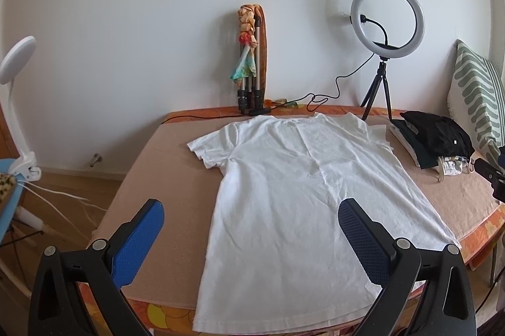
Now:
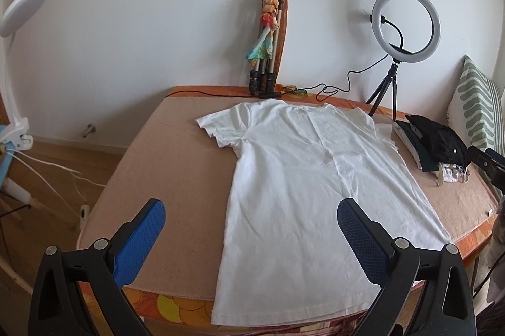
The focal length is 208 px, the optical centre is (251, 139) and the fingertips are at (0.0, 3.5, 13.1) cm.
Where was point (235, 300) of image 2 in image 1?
[215, 309]
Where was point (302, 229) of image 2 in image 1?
[283, 240]
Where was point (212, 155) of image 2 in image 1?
[200, 176]
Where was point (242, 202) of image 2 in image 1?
[225, 218]
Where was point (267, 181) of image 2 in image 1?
[250, 196]
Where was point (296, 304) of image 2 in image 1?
[274, 314]
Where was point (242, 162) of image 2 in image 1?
[226, 180]
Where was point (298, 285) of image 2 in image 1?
[277, 295]
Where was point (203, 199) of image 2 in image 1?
[190, 217]
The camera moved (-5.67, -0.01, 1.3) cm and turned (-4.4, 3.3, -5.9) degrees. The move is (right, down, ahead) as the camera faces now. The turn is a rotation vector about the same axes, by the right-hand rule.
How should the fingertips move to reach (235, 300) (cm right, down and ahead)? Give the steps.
In image 1: (215, 309)
Lens distortion: too large to triangulate
Estimated depth ≈ 18.4 cm
Right of the camera ≈ -1.8 cm
Down from the camera ≈ 18.3 cm
From the fingertips = (right, down, depth) − fingertips = (-1.8, 18.3, 18.4) − (0.0, 3.5, 13.1) = (-1.8, 14.8, 5.3) cm
Between the fingers? no
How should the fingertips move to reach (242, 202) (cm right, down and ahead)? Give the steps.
In image 1: (225, 218)
Lens distortion: small
With the camera's turn undone = (225, 218) rotated by (4.4, -3.3, 5.9) degrees = (206, 197)
Parallax in x = 206 − 242 = -36 px
Pixels from centre = 206 − 251 = -45 px
Depth = (focal length × move right − pixels from centre × move ahead) ÷ parallax = (208 × (-5.67) − (-45) × 1.3) ÷ (-36) = (-1179.36 − (-58.5)) ÷ (-36) = -1120.86 ÷ (-36) = 31.1 cm
Right of the camera ≈ -1.5 cm
Down from the camera ≈ 9.7 cm
From the fingertips = (right, down, depth) − fingertips = (-1.5, 9.7, 31.1) − (0.0, 3.5, 13.1) = (-1.5, 6.2, 18.0) cm
Between the fingers? no
